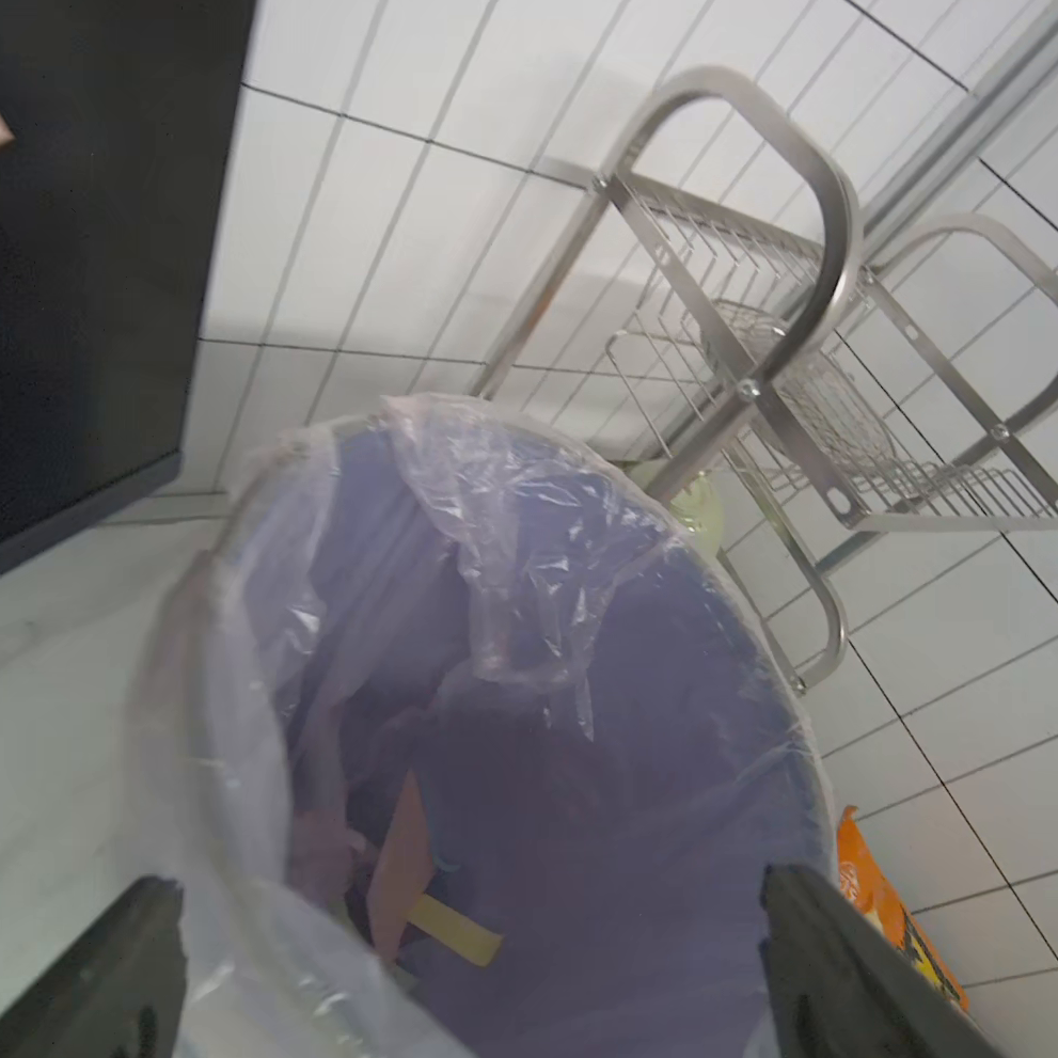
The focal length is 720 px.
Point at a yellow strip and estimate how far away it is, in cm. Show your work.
Location: (453, 930)
Edge pixels: (412, 907), (496, 955)
Apparent size = sqrt((496 - 412)^2 + (955 - 907)^2) = 97 px
True size ≈ 5.0 cm
Depth = focal length * true size / apparent size = 720 * 5.0 / 97 = 37.1 cm
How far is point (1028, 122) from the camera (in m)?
0.571
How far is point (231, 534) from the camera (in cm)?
21.9
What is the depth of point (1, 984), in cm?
34.4
